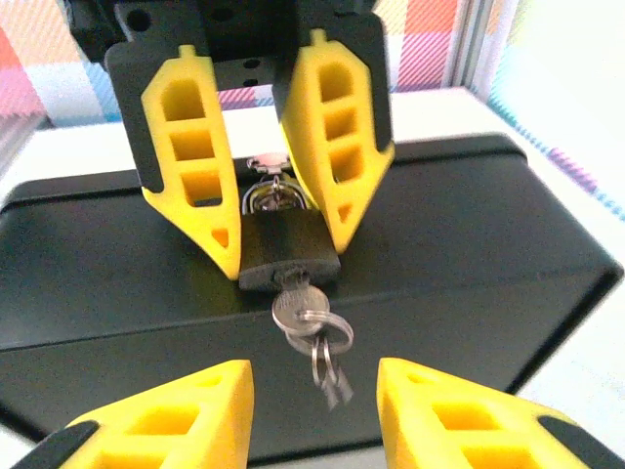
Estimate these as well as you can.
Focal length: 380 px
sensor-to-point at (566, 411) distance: 26.2 centimetres
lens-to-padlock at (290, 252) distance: 11.7 centimetres
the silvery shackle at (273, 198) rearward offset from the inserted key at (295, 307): 3.6 centimetres
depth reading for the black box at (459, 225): 14.3 centimetres
